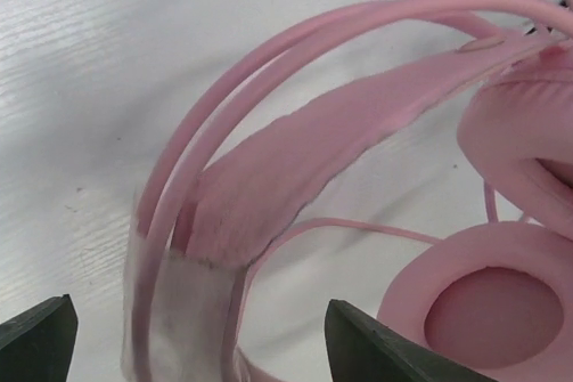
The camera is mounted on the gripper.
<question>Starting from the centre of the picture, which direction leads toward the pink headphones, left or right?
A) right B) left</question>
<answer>A) right</answer>
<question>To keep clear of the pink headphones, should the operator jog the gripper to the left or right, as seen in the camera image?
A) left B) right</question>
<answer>A) left</answer>
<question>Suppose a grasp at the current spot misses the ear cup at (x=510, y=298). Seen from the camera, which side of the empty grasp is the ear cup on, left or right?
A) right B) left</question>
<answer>A) right</answer>
